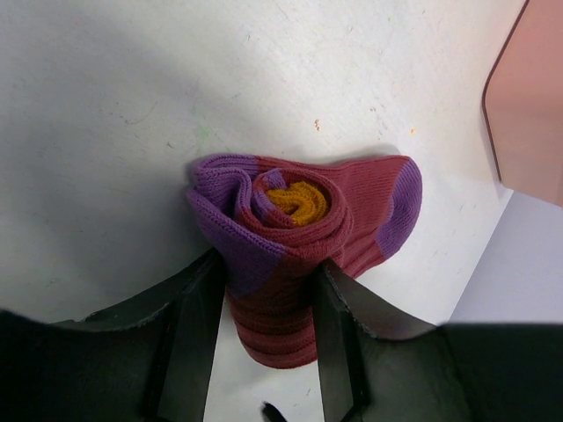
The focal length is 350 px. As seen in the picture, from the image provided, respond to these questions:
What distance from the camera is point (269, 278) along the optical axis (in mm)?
128

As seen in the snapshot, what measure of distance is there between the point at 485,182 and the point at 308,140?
37.0 cm

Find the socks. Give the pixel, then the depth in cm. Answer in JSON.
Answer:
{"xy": [290, 229], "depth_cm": 12.6}

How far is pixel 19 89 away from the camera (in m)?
0.08

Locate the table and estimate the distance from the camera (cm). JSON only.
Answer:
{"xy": [132, 105], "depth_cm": 10.4}

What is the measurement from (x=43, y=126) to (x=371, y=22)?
150mm

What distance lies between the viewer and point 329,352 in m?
0.09

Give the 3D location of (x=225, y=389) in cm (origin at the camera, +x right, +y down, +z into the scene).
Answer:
(-3.2, 10.3, 19.8)

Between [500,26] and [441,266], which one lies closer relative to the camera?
[500,26]

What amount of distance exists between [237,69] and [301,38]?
35 mm

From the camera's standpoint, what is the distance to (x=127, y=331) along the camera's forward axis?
58 millimetres

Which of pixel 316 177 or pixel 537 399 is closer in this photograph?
pixel 537 399

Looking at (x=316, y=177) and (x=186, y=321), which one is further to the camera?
(x=316, y=177)

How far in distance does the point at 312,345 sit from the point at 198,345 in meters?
0.07

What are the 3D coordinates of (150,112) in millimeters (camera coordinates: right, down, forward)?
(-41, -32, 109)

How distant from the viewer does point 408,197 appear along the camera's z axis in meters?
0.23

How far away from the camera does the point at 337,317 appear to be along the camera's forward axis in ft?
0.25

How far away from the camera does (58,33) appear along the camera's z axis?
0.279 feet

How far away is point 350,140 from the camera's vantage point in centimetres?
19.2
